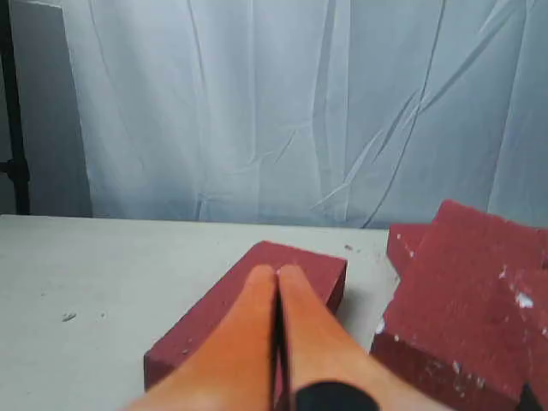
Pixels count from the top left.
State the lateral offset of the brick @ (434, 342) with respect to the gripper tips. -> That's 14.0 centimeters right.
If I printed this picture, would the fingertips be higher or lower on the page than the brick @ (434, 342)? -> In the picture, the fingertips appear higher than the brick @ (434, 342).
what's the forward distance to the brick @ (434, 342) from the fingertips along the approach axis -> 20.0 centimeters along the approach axis.
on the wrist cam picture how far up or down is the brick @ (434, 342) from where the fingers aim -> The brick @ (434, 342) is 18.6 centimeters down.
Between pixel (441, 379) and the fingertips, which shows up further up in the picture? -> The fingertips are further up in the picture.
